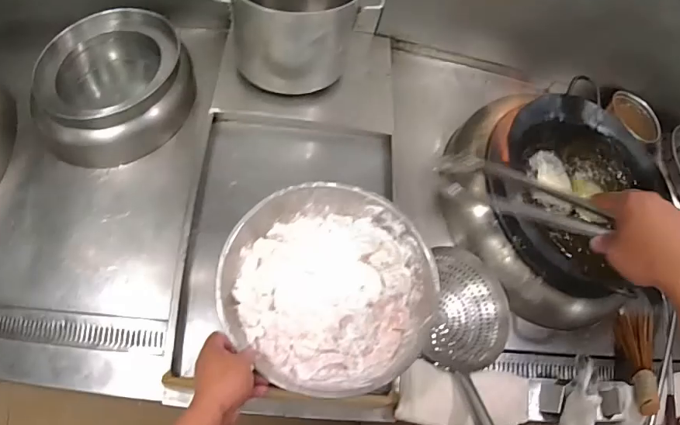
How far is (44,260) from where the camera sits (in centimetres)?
81.0

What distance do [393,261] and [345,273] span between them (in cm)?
8.7

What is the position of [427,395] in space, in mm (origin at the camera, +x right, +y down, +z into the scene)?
(149, 300, 746)

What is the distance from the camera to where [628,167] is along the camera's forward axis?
0.974 meters

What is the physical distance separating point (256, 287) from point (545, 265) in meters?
0.555

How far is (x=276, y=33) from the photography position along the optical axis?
0.886m

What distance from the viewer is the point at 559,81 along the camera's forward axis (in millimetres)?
1207

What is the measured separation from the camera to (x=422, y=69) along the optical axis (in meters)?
1.181

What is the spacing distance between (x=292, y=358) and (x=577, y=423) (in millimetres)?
522

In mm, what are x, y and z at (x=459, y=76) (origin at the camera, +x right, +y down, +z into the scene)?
(318, -371, 1219)

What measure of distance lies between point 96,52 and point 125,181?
314 millimetres

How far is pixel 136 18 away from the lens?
36.21 inches

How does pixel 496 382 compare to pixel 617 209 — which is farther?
pixel 496 382

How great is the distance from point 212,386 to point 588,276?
2.299 ft

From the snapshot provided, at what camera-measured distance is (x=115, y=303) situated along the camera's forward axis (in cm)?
79.7

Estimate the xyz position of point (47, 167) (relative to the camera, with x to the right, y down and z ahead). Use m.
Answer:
(-0.627, -0.120, 0.896)

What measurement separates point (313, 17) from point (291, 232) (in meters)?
0.415

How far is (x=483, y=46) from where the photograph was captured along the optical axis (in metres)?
1.182

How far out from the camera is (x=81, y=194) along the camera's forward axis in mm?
884
